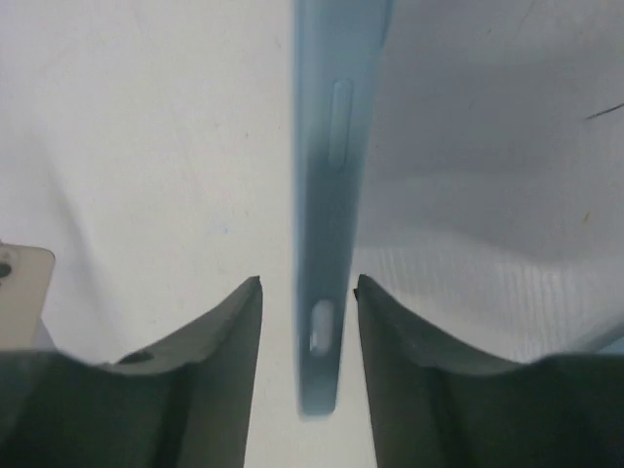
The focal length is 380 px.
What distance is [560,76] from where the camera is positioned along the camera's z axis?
12.2 cm

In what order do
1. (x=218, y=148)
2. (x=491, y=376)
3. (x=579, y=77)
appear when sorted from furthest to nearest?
1. (x=218, y=148)
2. (x=579, y=77)
3. (x=491, y=376)

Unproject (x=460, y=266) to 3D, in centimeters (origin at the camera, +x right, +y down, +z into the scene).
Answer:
(6.5, 1.2, 16.8)

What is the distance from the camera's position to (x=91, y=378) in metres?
0.04

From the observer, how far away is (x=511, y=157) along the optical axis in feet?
0.46

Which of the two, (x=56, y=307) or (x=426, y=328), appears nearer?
(x=426, y=328)

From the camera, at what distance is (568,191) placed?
133mm

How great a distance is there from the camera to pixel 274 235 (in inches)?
9.11

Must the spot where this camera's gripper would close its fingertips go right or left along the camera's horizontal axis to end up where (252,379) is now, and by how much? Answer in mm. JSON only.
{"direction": "left", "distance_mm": 19}

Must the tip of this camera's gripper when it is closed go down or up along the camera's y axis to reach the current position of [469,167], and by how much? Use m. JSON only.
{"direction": "up", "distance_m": 0.046}

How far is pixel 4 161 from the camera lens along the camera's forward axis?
47.7 cm

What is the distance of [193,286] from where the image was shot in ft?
1.03

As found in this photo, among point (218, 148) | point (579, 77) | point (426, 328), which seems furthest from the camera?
point (218, 148)

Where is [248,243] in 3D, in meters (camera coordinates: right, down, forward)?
(-0.042, 0.003, 0.249)

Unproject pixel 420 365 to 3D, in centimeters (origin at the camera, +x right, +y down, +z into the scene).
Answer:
(1.9, 2.2, 6.7)

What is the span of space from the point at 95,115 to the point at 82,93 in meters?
0.02

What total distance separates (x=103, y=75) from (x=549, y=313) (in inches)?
12.30

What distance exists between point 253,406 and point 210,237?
163 mm

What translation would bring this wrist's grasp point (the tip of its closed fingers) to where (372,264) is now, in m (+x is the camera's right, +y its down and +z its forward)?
(0.032, -0.004, 0.047)

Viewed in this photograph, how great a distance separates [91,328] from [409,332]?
1.866ft

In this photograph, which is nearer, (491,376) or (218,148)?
(491,376)

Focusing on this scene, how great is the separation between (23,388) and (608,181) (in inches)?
6.20

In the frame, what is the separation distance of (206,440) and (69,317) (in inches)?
24.72

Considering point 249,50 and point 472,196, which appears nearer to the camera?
point 472,196

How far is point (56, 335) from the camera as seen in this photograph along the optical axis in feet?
2.28

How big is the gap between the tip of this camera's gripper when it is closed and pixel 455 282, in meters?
0.07

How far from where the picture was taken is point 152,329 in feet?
1.31
